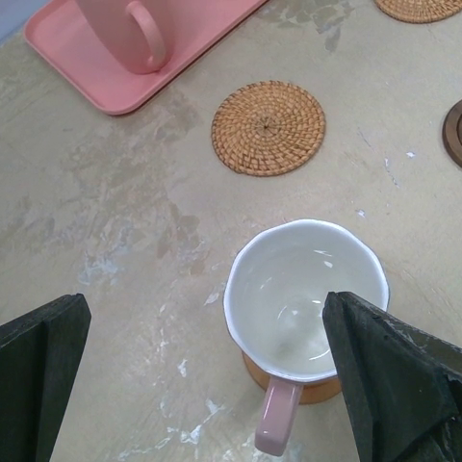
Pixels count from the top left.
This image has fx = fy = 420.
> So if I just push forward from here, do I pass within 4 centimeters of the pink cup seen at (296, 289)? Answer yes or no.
No
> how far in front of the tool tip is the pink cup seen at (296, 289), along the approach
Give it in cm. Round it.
6 centimeters
